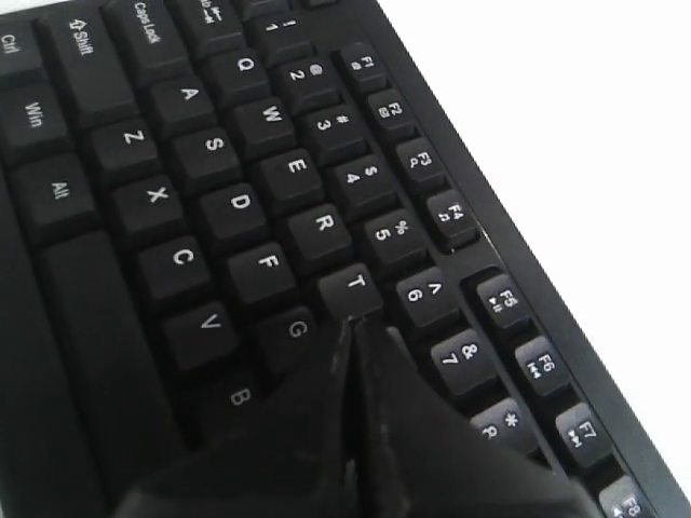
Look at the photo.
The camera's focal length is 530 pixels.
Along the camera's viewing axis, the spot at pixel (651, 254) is 19.0 centimeters out.
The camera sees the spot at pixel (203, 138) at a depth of 14.9 centimeters.
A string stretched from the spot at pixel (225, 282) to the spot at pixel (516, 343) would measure 7.8 centimeters.
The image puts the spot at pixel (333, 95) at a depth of 16.3 centimeters.
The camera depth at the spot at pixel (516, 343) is 14.2 centimeters.
